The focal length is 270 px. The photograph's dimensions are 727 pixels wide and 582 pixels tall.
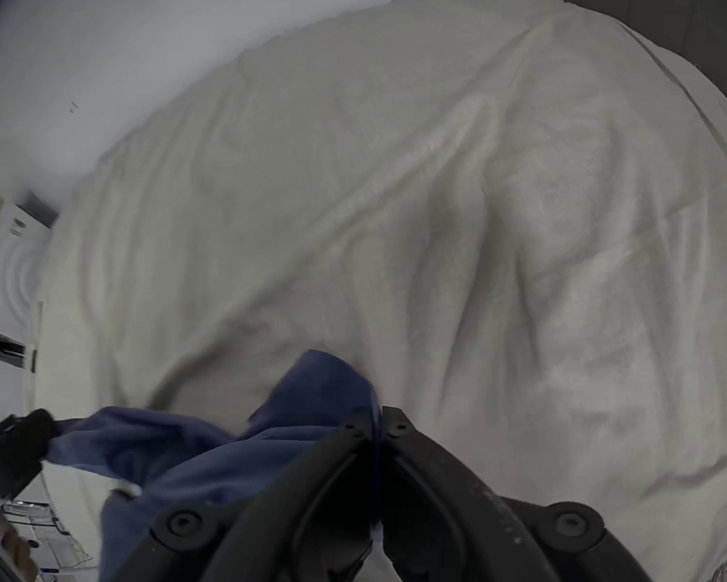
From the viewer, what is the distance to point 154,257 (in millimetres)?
230

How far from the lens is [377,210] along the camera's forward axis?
0.171 m

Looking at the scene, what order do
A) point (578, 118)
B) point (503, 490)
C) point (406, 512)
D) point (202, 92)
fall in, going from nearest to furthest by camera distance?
point (406, 512), point (503, 490), point (578, 118), point (202, 92)

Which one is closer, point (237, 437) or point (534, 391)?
point (534, 391)

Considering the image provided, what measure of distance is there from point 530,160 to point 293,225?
0.568ft

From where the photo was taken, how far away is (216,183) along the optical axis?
0.237 meters

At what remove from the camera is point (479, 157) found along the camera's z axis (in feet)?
0.531

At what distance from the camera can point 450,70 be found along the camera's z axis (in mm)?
209

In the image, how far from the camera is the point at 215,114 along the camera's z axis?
31.8 cm

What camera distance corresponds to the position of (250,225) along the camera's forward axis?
0.200 m

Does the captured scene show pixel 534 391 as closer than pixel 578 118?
Yes

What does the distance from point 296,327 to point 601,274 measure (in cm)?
18.8

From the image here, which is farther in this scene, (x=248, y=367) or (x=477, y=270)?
(x=248, y=367)

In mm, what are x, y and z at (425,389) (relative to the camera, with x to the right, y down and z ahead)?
(31, 51, 133)

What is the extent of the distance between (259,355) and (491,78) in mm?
305

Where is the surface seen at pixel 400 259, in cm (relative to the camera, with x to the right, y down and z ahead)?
(2.1, -1.8, 15.7)

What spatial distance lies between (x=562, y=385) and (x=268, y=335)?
0.174 metres

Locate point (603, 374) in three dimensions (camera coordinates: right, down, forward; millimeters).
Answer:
(130, 46, 107)

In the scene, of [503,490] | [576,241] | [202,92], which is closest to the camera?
[503,490]

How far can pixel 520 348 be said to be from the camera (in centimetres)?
12.5

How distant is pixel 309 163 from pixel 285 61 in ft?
1.030

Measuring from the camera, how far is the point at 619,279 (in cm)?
11.5

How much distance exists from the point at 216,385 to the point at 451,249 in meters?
0.179
